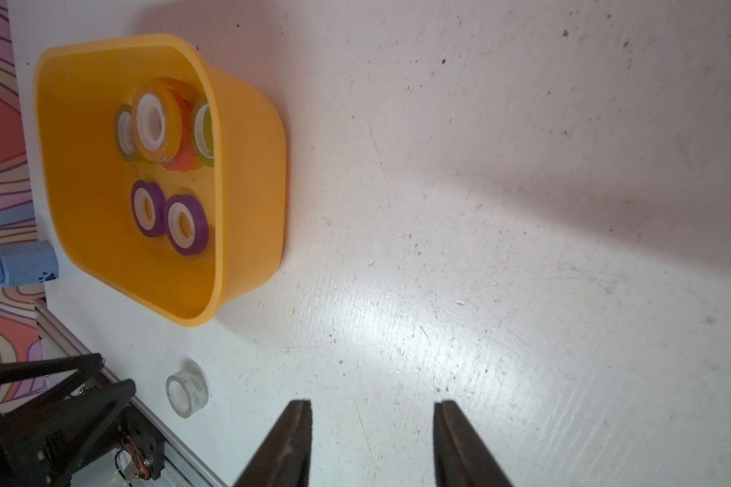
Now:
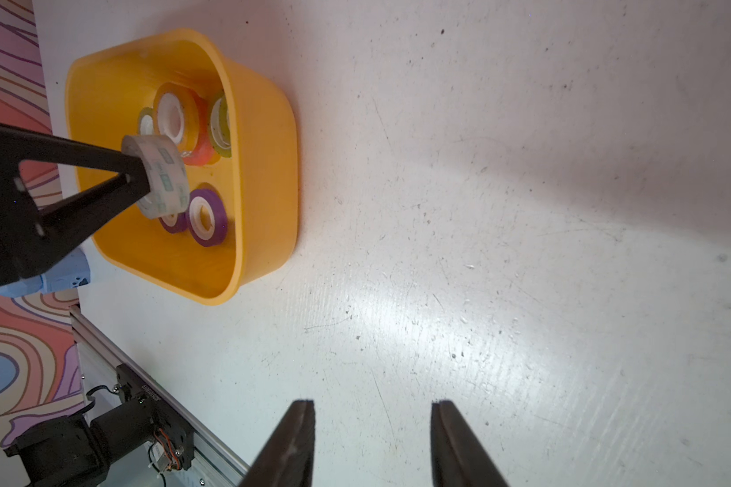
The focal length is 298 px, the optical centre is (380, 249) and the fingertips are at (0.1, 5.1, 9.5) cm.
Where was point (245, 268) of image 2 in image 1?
[224, 292]
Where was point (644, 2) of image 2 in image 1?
[649, 58]
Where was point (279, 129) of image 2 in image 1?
[267, 143]
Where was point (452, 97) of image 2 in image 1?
[450, 130]
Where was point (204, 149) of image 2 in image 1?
[186, 156]
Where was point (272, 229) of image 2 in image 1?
[255, 247]
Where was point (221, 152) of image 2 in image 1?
[204, 161]
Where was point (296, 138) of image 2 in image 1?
[285, 152]
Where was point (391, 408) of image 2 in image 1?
[371, 436]
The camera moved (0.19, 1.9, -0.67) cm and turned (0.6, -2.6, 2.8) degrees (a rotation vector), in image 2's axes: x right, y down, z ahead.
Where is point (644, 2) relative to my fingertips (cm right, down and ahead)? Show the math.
In image 1: (649, 58)
Lens distortion: small, but non-square pixels can throw off triangulation
Estimated depth: about 12.7 cm
Right of the camera: about 11.3 cm
Down from the camera: about -9.9 cm
Offset = (right, down, depth) - fingertips = (11.3, -9.9, 12.7) - (0.1, 5.1, 9.5) = (11.2, -15.0, 3.2) cm
Would closing now pinch that exact spot? no
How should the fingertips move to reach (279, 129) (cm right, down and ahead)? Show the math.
In image 1: (267, 143)
Lens distortion: small
With the camera's turn undone = (267, 143) rotated by (-0.6, 2.6, -2.8) degrees = (278, 153)
Shift in y = 153 - 129 = 24 px
Pixels from centre = 153 - 249 = -96 px
Depth = (focal length * move down - pixels from centre * move ahead) / shift = (298 * 1.9 - (-96) * (-0.67)) / 24 = (566.2 - 64.32) / 24 = 501.88 / 24 = 20.9 cm
Right of the camera: about -7.1 cm
Down from the camera: about -7.8 cm
Offset = (right, down, depth) - fingertips = (-7.1, -7.8, 20.9) - (0.1, 5.1, 9.5) = (-7.2, -12.9, 11.4) cm
Would closing now pinch that exact spot? no
